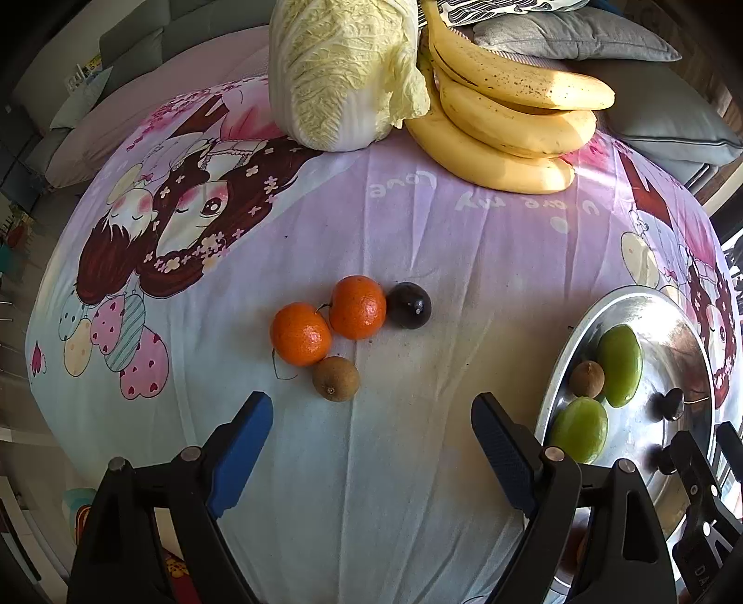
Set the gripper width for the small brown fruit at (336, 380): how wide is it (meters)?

0.026m

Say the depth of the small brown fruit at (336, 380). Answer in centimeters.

14.9cm

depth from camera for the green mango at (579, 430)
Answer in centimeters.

12.0cm

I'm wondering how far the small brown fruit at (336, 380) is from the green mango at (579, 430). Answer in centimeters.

14.2cm

